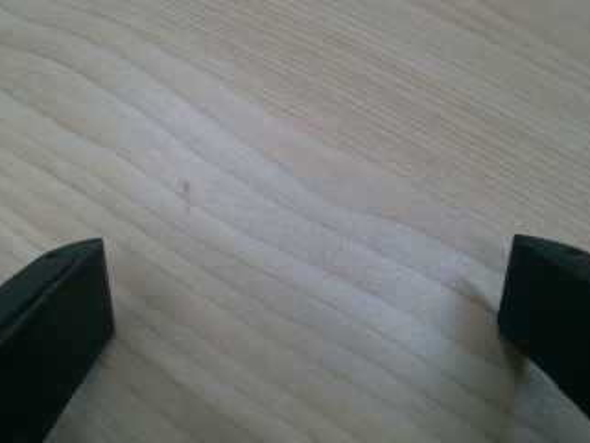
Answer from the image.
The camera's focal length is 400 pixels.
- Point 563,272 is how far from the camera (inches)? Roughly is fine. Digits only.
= 3
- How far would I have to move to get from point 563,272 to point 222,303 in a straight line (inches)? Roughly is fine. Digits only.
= 3
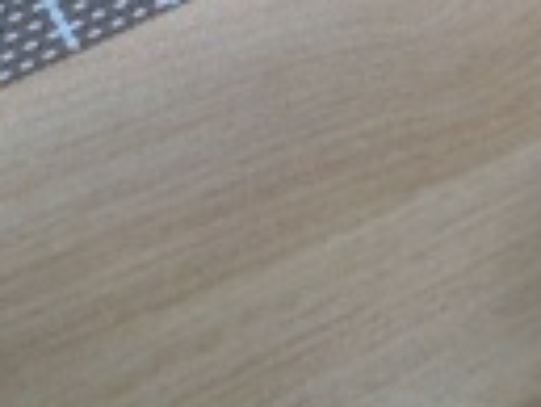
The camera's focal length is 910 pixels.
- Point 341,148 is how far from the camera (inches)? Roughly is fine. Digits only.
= 4
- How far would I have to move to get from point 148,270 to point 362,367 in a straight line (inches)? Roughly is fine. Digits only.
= 1
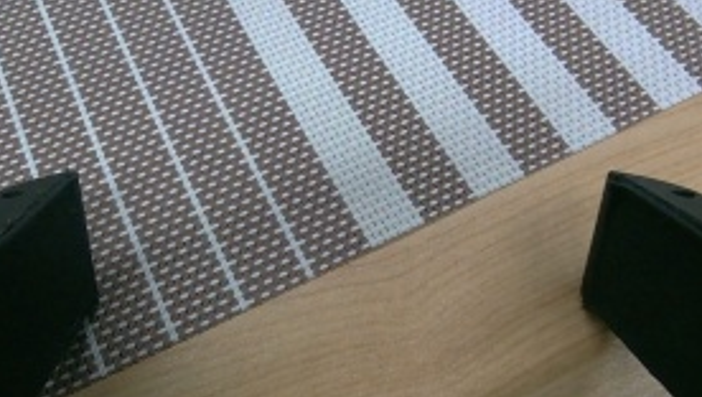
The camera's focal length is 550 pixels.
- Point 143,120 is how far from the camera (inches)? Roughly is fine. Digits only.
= 4
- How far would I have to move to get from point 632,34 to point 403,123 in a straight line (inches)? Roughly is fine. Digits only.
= 2
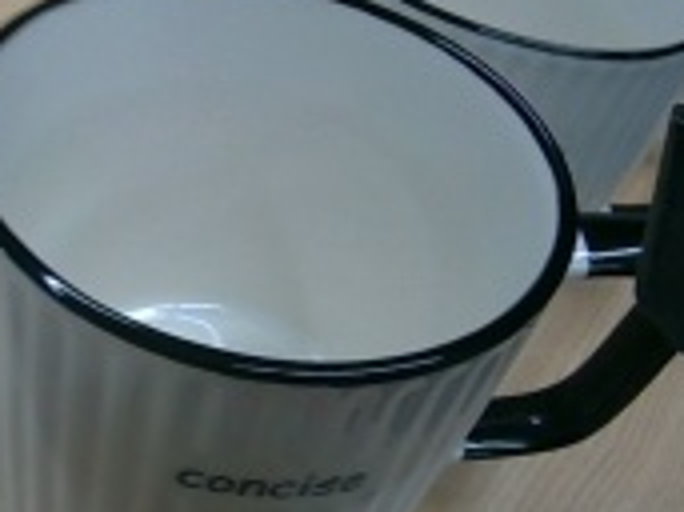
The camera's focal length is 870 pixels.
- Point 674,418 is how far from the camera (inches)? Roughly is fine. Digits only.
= 9
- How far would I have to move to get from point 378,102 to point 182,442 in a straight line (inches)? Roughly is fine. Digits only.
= 3
